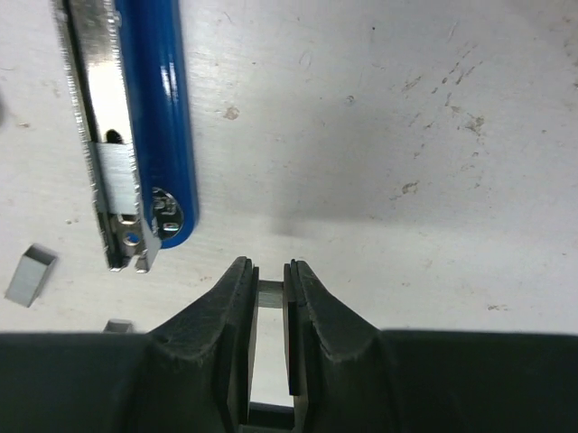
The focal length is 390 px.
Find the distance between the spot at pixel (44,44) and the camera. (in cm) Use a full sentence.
From where the picture was taken, the spot at pixel (44,44) is about 13.1 cm away.
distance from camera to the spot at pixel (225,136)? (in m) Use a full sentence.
Measured from the camera, the spot at pixel (225,136) is 0.151 m away.
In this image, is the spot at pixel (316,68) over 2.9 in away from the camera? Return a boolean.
True
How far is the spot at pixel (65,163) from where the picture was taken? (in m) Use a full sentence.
The camera is separated from the spot at pixel (65,163) by 0.158 m.
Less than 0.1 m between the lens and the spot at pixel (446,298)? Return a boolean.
False
